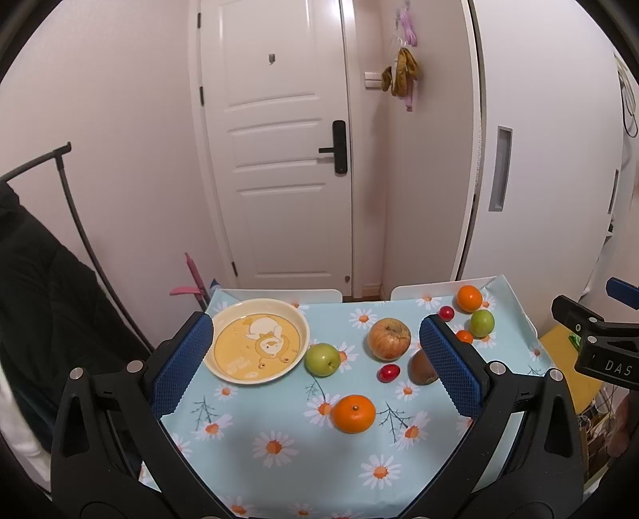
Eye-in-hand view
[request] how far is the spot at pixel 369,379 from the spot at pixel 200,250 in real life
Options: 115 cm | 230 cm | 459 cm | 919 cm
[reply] 115 cm
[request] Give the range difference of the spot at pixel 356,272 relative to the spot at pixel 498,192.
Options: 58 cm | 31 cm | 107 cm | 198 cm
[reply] 107 cm
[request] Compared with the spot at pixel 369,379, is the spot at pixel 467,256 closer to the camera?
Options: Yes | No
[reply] No
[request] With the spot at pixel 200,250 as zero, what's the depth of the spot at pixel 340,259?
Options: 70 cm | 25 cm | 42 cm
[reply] 25 cm
